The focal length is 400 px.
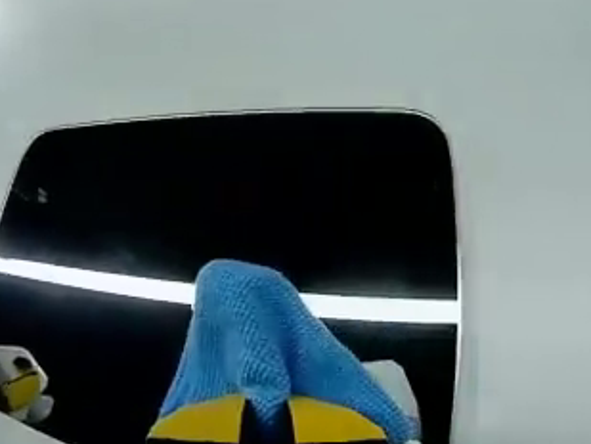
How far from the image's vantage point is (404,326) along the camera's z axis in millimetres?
138

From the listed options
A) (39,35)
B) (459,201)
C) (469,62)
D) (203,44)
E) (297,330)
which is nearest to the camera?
(297,330)

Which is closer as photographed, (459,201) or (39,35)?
(459,201)

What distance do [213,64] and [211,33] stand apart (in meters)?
0.03

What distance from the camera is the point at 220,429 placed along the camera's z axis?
0.08 metres

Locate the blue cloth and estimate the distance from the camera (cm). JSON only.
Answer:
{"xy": [261, 337], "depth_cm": 12.2}

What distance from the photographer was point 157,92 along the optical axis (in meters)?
0.20

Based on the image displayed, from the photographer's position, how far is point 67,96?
21.9 cm

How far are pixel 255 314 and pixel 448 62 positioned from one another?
6.14 inches

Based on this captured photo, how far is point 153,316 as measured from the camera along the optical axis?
0.500 ft

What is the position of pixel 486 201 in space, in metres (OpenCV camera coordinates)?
(0.080, -0.008, 0.155)

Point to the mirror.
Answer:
[222,203]

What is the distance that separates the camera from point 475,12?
19.9cm

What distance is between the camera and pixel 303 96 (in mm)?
188

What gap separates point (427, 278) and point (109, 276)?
5.16 inches

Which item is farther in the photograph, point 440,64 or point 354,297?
point 440,64

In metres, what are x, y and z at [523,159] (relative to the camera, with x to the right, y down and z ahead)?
(0.103, -0.027, 0.160)

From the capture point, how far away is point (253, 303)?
0.421ft
